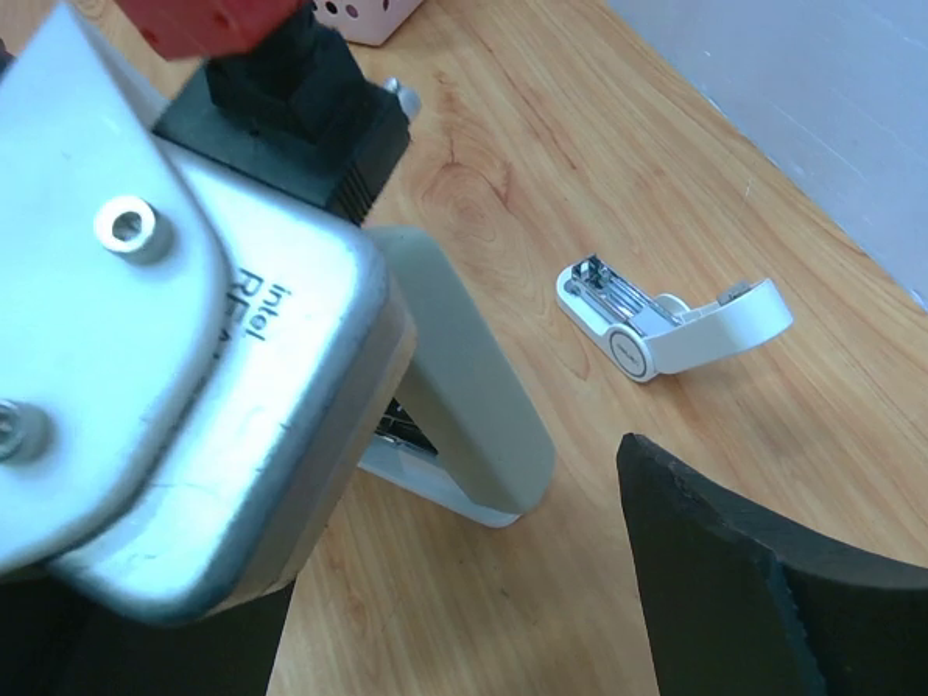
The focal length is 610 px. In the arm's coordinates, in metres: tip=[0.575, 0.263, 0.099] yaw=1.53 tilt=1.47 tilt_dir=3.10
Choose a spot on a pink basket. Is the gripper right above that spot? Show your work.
Pink basket: at (365, 22)
Where the gripper would land: (475, 549)
Error right in the image ≈ -0.073 m
Error up in the image ≈ 0.325 m
Image right, in the arm's axes = (cos(yaw), sin(yaw)) = (cos(1.53), sin(1.53)) = (0.041, 0.999)
Image up, in the arm's axes = (-sin(yaw), cos(yaw)) = (-0.999, 0.041)
Move = error right · image right + error up · image up = -0.073 · (0.041, 0.999) + 0.325 · (-0.999, 0.041) = (-0.328, -0.060) m
New position = tip + move = (0.575, 0.263) + (-0.328, -0.060) = (0.247, 0.203) m
Distance to move = √((-0.328)² + (-0.060)²) = 0.333 m
Lined up (within 0.02 m)? 0.333 ≥ 0.02, so no
